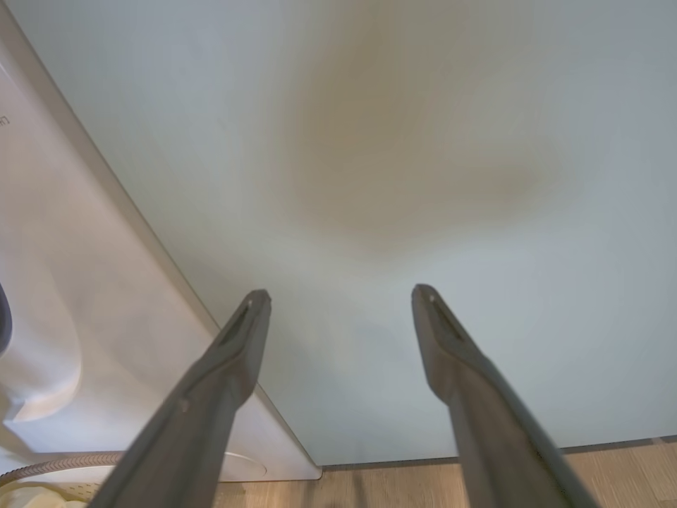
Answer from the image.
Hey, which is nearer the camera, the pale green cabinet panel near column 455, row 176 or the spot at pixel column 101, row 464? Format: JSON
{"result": "pale green cabinet panel near column 455, row 176"}

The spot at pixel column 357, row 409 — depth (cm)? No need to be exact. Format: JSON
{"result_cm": 31}

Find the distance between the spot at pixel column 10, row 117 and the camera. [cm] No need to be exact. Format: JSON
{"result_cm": 16}

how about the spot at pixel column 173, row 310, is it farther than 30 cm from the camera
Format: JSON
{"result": false}

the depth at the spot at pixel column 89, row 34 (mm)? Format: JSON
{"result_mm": 136}

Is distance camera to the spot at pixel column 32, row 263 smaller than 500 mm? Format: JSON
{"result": true}

